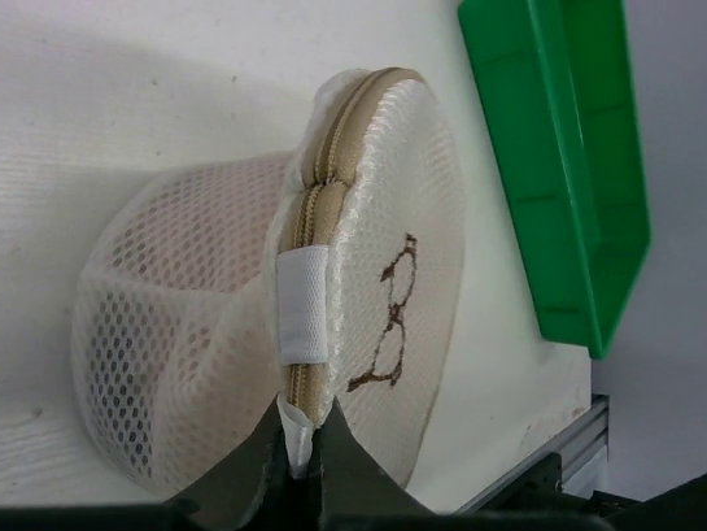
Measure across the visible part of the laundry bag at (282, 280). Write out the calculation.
Real span ≈ 15.3 cm
Edges: (77, 290), (460, 273)
Apparent span = √((460 - 77)² + (290 - 273)²) = 383 px
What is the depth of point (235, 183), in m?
0.186
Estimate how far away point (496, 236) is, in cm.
46.2
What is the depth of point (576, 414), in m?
0.643
